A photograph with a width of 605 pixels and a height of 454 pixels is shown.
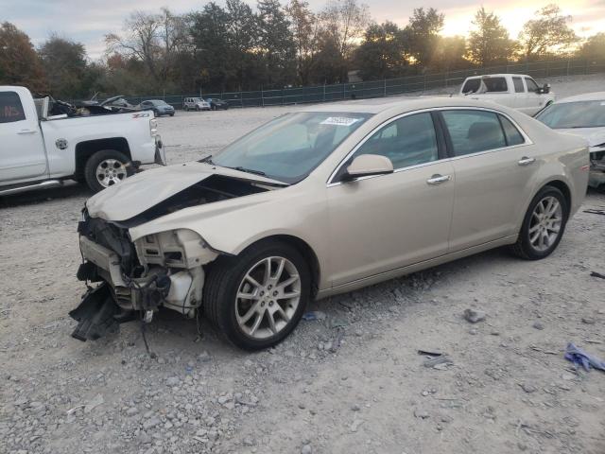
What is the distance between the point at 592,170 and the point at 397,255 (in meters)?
5.29

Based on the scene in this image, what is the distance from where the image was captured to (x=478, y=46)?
61969 millimetres

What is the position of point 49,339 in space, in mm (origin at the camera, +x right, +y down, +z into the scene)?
(-1889, 837, 3732)

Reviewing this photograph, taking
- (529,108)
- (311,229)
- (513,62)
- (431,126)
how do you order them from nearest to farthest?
(311,229), (431,126), (529,108), (513,62)

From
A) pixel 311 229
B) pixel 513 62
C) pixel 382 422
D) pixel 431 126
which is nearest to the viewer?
pixel 382 422

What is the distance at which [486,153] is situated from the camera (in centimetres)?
440

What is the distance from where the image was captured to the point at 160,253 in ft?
10.4

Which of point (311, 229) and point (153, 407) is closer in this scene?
point (153, 407)

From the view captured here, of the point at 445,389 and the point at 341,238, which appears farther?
the point at 341,238

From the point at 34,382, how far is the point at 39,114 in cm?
663

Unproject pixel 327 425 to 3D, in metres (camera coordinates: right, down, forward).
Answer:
(0.14, 1.09, 2.75)

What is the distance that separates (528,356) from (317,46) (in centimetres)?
7297

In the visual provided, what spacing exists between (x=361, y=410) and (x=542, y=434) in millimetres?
950

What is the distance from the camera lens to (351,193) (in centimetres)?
362

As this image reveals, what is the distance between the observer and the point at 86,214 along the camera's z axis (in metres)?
3.87

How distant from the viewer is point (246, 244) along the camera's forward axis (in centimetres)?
316

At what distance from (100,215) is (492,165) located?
3231 millimetres

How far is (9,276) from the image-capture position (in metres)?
5.05

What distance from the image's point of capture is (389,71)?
62656 millimetres

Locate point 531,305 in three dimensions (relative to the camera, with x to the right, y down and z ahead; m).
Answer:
(1.88, 0.64, 4.10)

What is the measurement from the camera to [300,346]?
354cm

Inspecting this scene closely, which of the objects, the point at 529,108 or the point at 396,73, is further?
the point at 396,73

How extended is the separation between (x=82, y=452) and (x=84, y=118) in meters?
7.28
